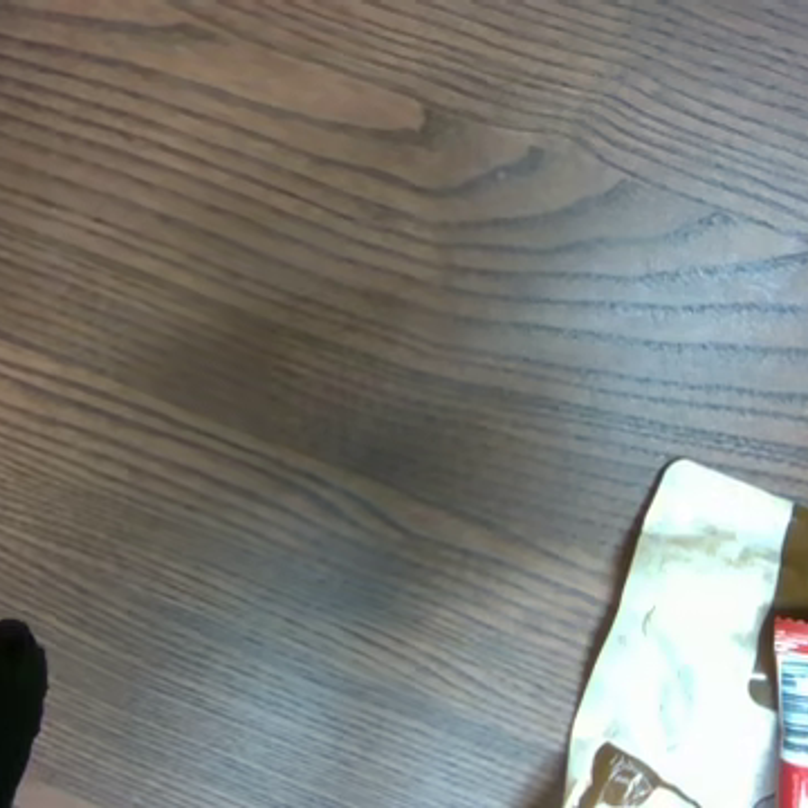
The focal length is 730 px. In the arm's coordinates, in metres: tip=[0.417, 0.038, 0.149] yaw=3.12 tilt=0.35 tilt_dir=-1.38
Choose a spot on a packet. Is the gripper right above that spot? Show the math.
Packet: pixel (746, 559)
Where the gripper would land: (453, 454)
Gap right in the image ≈ 0.098 m
Gap up in the image ≈ -0.033 m
Image right, in the arm's axes = (cos(yaw), sin(yaw)) = (cos(3.12), sin(3.12)) = (-1.000, 0.022)
Image up, in the arm's axes = (-sin(yaw), cos(yaw)) = (-0.022, -1.000)
Move = gap right × image right + gap up × image up = 0.098 × (-1.000, 0.022) + (-0.033) × (-0.022, -1.000) = (-0.097, 0.035) m
Goal = tip + move = (0.417, 0.038) + (-0.097, 0.035) = (0.320, 0.073) m
Distance to move = √((-0.097)² + 0.035²) = 0.103 m
Lined up (within 0.02 m)? 0.103 ≥ 0.02, so no
